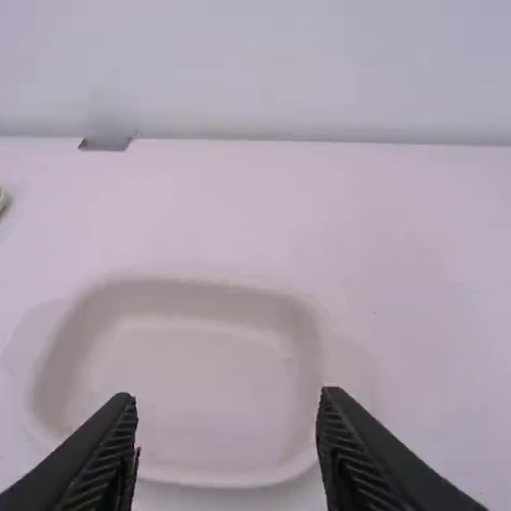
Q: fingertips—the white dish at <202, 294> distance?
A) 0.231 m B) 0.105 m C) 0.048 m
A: A)
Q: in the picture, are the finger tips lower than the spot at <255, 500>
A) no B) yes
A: A)
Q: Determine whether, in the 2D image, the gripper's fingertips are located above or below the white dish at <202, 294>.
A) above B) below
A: B)
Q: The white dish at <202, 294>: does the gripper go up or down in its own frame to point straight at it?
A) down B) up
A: A)
